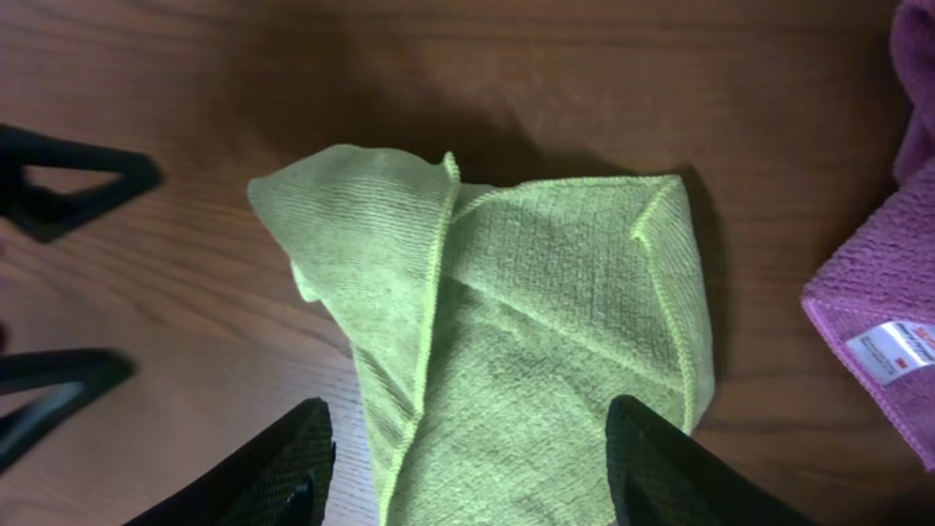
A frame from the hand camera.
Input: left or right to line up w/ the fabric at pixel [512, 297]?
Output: It's right for the fabric at pixel [512, 297].
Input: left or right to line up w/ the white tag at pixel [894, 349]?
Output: It's right for the white tag at pixel [894, 349].
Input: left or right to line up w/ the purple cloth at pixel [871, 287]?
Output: It's right for the purple cloth at pixel [871, 287].
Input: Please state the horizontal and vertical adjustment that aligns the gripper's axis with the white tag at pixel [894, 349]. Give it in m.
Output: Move 0.171 metres right and 0.038 metres down.
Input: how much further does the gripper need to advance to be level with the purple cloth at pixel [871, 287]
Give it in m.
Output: Something like 0.074 metres.
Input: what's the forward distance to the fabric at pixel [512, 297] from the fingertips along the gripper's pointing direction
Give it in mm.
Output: 126 millimetres along the approach axis.
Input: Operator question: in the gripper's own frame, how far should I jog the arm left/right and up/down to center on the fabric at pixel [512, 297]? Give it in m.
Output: Move 0.022 metres right and 0.038 metres down.
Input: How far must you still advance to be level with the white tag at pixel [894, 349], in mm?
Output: Around 84 millimetres to go.
